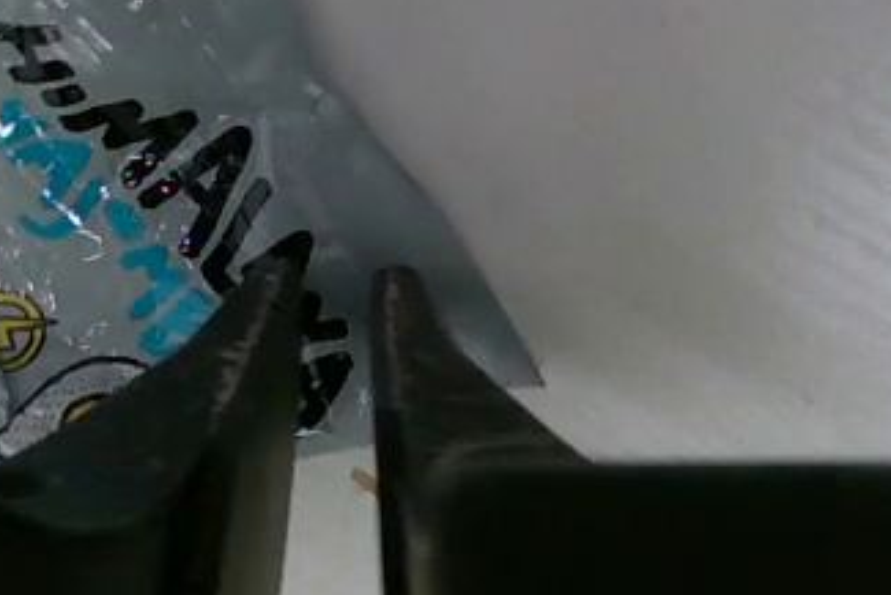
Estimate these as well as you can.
Is the grey-silver packet leftwards compared to the claw? (Y/N)
Y
How far is the grey-silver packet in front of your fingers, counting only the direction they point, in cm? Roughly is fine.
1
